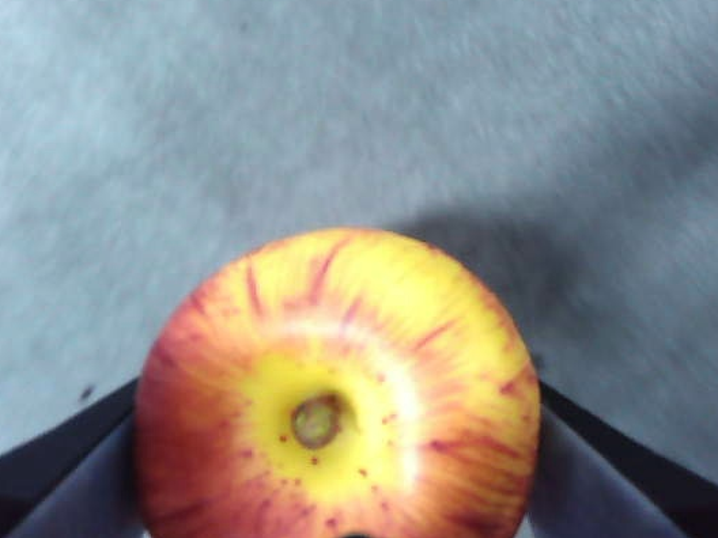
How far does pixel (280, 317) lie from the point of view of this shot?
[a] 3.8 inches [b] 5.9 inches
a
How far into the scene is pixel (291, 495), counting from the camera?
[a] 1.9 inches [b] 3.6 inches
b
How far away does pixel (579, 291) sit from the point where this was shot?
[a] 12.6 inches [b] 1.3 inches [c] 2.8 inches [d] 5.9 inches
d
